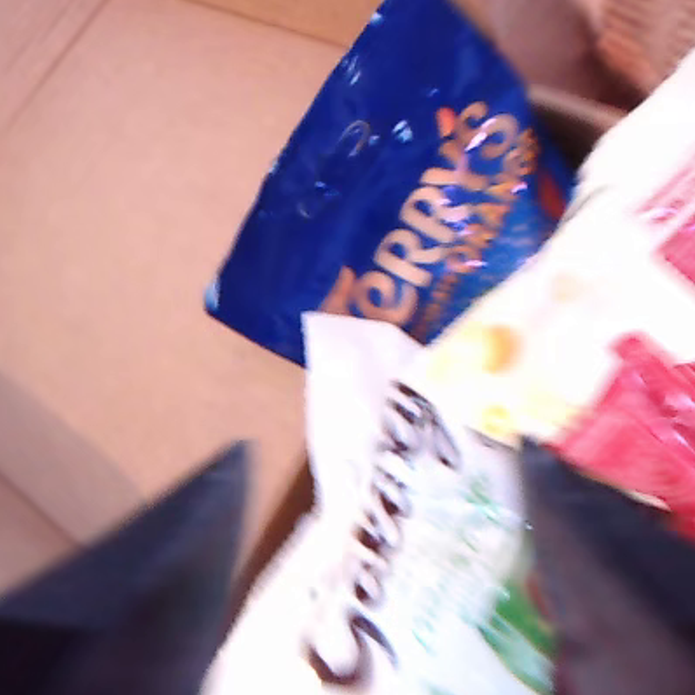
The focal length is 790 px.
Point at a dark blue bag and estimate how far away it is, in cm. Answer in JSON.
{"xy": [418, 182], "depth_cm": 22.1}
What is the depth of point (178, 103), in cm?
30.2
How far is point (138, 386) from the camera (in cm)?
25.6
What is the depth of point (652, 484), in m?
0.203
